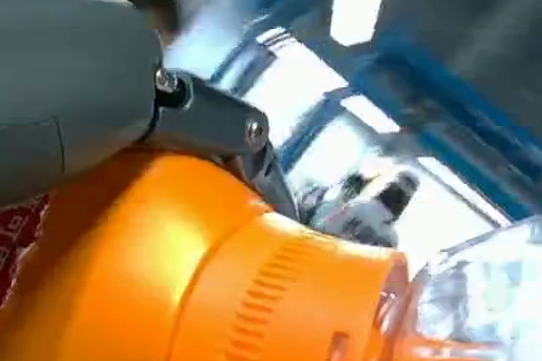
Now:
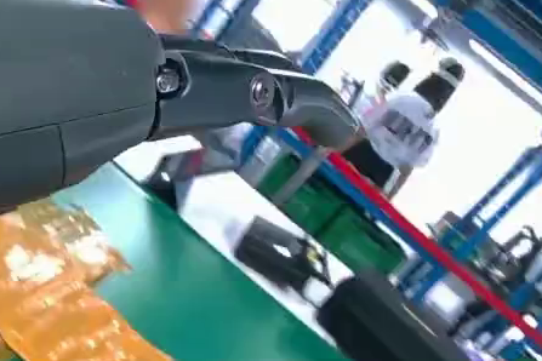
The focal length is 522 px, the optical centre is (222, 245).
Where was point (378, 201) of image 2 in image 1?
hidden
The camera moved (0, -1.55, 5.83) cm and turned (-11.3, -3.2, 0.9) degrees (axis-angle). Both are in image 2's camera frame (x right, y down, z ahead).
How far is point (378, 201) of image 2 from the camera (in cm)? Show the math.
In image 1: hidden, so can't triangulate
Depth by eye: about 232.3 cm
